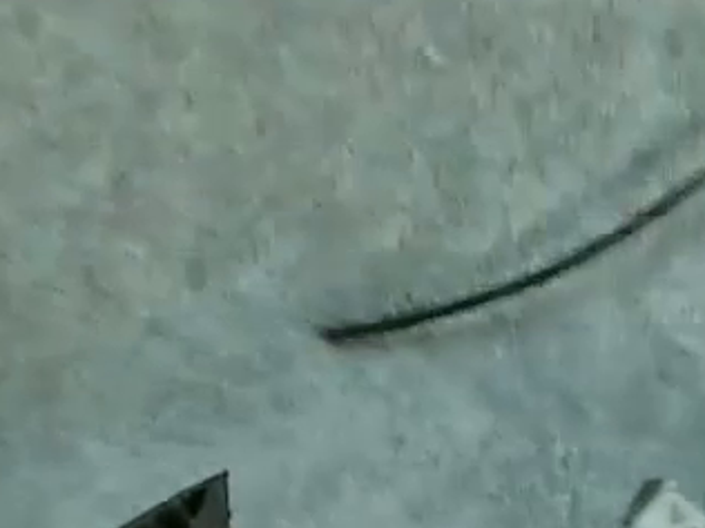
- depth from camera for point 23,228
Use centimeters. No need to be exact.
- Approximately 25 centimeters.
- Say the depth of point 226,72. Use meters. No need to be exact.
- It's roughly 0.25 meters from the lens.
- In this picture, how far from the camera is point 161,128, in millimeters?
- Maybe 245 millimeters.
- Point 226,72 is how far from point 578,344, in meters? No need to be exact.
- Around 0.10 meters, point to point.
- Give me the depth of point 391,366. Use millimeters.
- Maybe 230 millimeters.
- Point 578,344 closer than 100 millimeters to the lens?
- no
